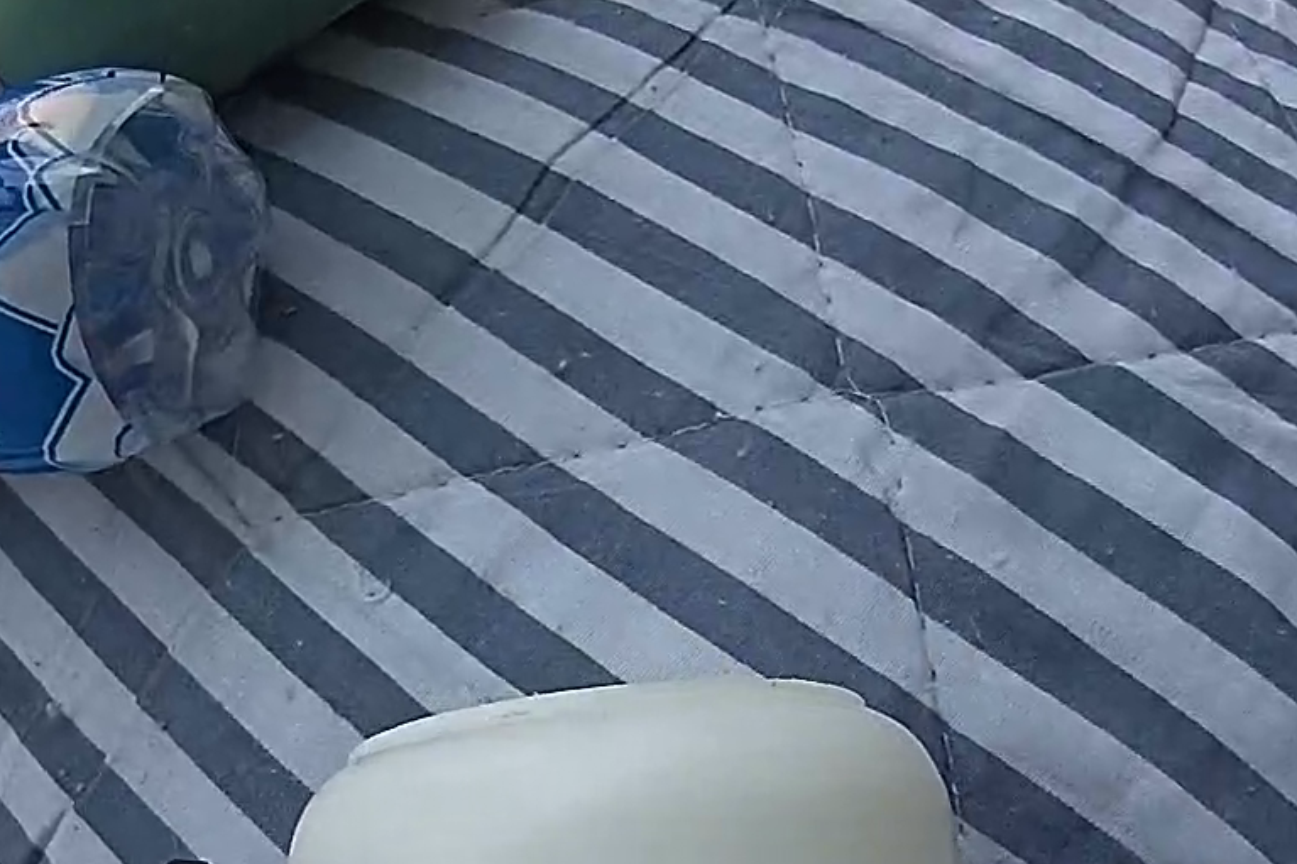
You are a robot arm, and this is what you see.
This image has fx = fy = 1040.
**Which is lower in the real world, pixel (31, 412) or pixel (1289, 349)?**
Pixel (1289, 349)

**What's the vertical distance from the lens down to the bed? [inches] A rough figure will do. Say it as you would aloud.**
Six inches

